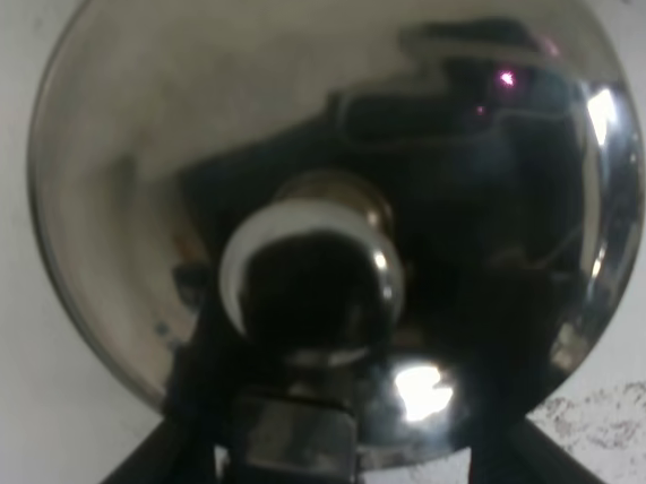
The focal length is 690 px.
The distance from the camera to the surface at (637, 402) is 20 centimetres.
The distance from the camera to the surface at (632, 313) is 19 centimetres.
The distance from the camera to the surface at (3, 239) is 20 centimetres.
The distance from the camera to the surface at (35, 448) is 23 centimetres.
The distance from the camera to the surface at (11, 32) is 18 centimetres.
The distance from the camera to the surface at (42, 291) is 21 centimetres.
Along the camera's viewing axis, the surface at (41, 302) is 21 centimetres out.
The distance separating the surface at (3, 239) and the surface at (35, 448) is roughly 7 centimetres.
